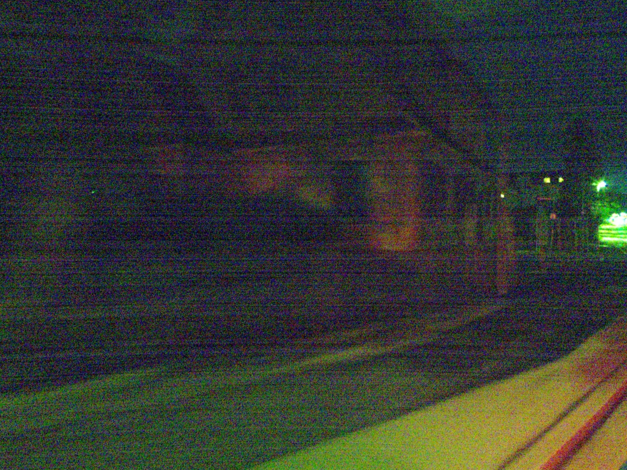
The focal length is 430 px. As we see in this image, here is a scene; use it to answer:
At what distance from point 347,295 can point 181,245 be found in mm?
6222

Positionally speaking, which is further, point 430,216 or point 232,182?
point 232,182

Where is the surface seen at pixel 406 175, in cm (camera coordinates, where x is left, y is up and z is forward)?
(-266, 164, 1239)

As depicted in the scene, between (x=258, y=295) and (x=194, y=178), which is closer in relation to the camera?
(x=258, y=295)

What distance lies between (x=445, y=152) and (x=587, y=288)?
591 cm

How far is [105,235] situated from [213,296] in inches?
387

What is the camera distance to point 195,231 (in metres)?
11.9

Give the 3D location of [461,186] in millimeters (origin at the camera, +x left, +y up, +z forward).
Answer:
(-5779, 1829, 16999)

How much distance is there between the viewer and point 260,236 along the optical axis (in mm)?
11708

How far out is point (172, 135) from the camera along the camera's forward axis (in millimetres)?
14070

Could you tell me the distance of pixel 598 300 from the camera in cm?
911

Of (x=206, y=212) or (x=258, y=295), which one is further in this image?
(x=206, y=212)

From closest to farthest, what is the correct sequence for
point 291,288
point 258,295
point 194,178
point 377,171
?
point 258,295 < point 291,288 < point 377,171 < point 194,178

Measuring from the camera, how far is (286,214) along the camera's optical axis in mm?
11579

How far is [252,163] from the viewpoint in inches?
601

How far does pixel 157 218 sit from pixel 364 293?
715 cm

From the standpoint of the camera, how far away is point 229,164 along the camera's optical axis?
622 inches

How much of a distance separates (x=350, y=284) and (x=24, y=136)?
5.33 meters

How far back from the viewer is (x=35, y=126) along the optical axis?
212 inches

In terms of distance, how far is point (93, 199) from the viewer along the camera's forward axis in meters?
6.15

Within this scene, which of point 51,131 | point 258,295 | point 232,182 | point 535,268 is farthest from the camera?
point 535,268

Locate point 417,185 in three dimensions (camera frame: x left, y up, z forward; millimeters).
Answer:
(-2925, 1332, 12253)

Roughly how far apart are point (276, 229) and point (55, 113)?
7236mm
